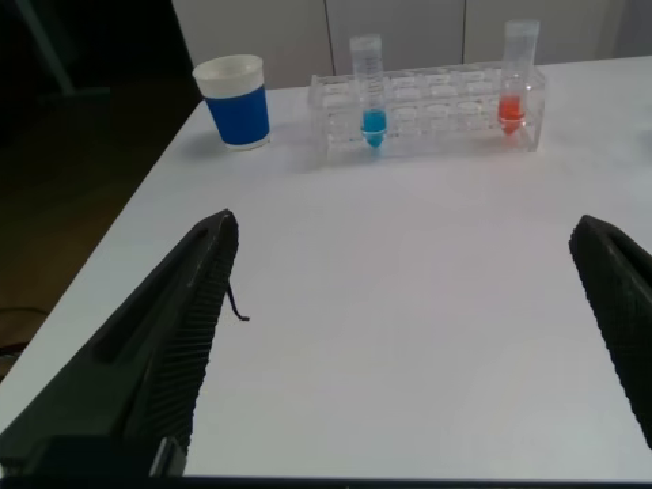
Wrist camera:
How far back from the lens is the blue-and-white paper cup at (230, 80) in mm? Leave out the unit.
466
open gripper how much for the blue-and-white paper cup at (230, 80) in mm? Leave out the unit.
65
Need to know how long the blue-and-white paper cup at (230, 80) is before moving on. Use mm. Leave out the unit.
107
